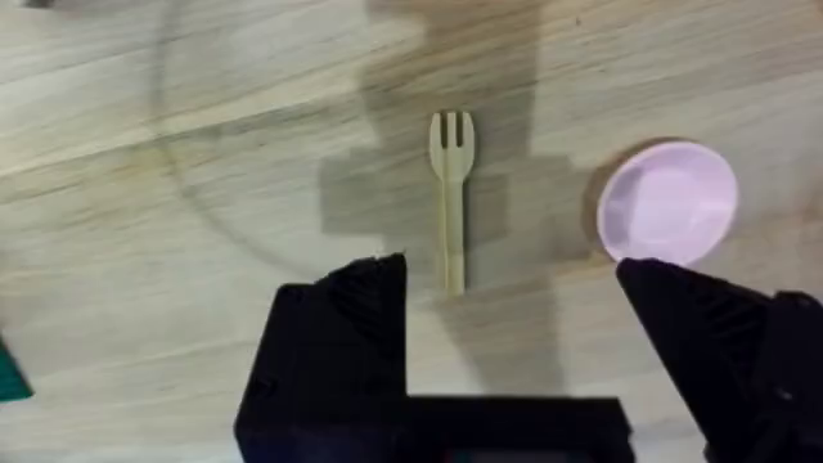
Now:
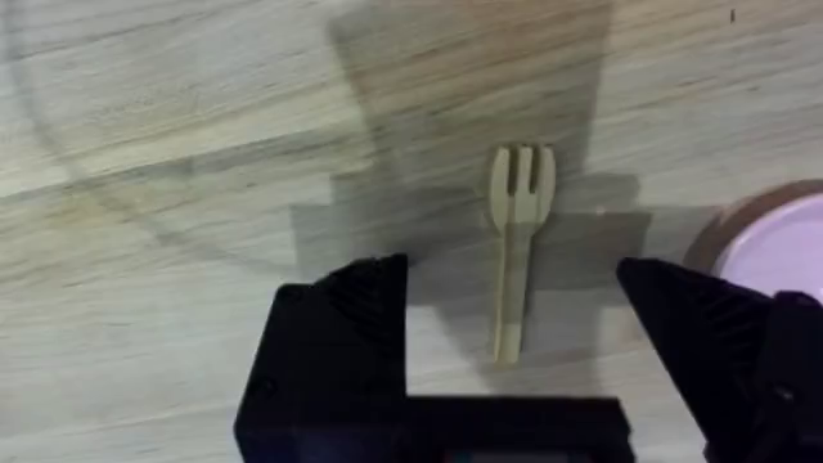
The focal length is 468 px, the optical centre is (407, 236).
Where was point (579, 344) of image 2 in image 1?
[511, 277]
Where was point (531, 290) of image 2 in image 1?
[469, 229]
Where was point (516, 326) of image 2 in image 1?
[459, 257]
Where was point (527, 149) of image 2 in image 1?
[453, 115]
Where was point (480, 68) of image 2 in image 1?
[416, 58]
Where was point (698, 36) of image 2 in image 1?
[558, 35]
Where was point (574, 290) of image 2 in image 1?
[501, 228]
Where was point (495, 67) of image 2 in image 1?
[426, 57]
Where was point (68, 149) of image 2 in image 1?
[136, 119]
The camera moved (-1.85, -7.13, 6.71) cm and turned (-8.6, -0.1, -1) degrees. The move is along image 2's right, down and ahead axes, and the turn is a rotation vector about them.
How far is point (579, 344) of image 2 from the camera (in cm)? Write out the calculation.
In image 1: (511, 277)
Lens distortion: small
With the camera's turn undone = (511, 277) rotated by (8.6, 0.1, 1) degrees = (512, 208)
Parallax in y = 208 - 344 = -136 px
Pixels from centre = 208 - 236 = -28 px
Depth = (focal length · move down - pixels from centre · move ahead) / parallax = (468 · (-7.13) - (-28) · 6.71) / (-136) = (-3336.84 - (-187.88)) / (-136) = -3148.96 / (-136) = 23.2 cm
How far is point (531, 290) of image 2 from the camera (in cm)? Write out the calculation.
In image 1: (469, 229)
Lens distortion: small
With the camera's turn undone = (469, 229) rotated by (8.6, 0.1, 1) degrees = (471, 159)
Parallax in y = 159 - 290 = -131 px
Pixels from centre = 159 - 236 = -77 px
Depth = (focal length · move down - pixels from centre · move ahead) / parallax = (468 · (-7.13) - (-77) · 6.71) / (-131) = (-3336.84 - (-516.67)) / (-131) = -2820.17 / (-131) = 21.5 cm
